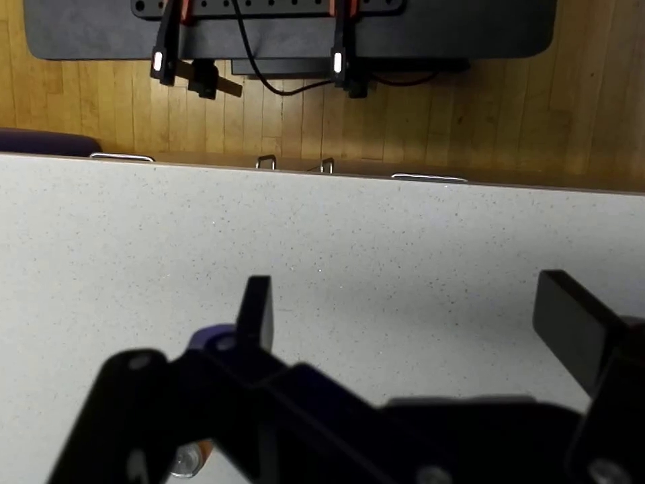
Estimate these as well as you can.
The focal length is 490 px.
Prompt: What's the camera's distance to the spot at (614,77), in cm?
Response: 130.7

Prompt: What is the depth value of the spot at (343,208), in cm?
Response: 52.5

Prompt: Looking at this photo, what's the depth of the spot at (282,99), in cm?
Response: 156.1

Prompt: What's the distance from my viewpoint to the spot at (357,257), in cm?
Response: 53.6

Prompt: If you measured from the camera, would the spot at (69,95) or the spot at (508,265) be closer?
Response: spot at (508,265)

